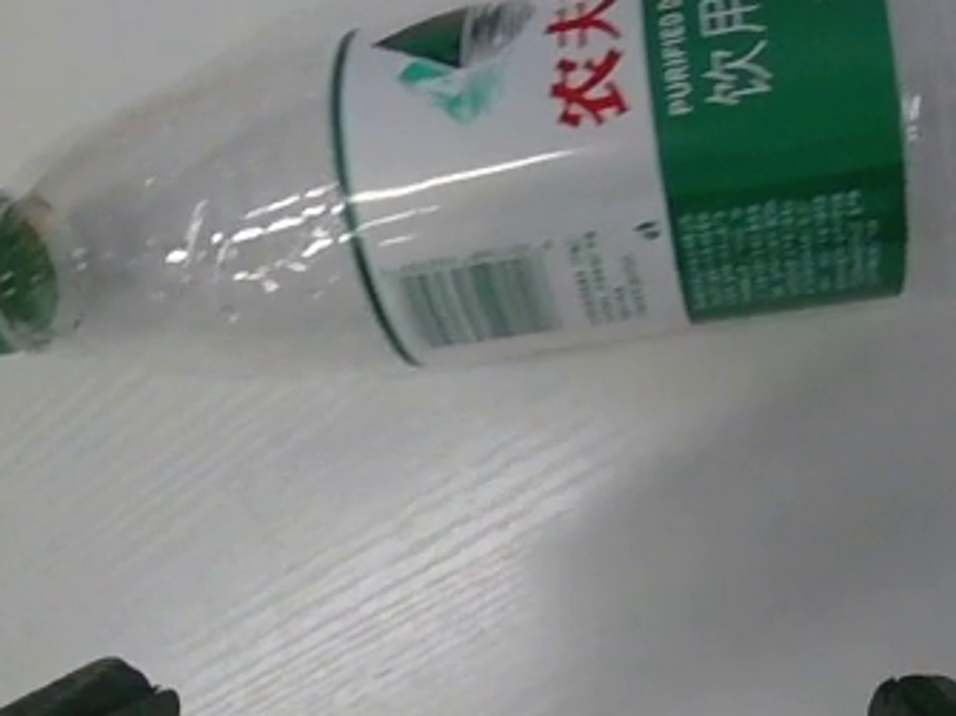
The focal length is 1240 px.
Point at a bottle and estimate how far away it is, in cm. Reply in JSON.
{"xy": [809, 124], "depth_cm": 18.9}
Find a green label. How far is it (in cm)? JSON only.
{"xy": [769, 18], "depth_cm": 19.0}
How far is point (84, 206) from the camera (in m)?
0.233
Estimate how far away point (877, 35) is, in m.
0.186
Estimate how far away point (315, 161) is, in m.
0.207
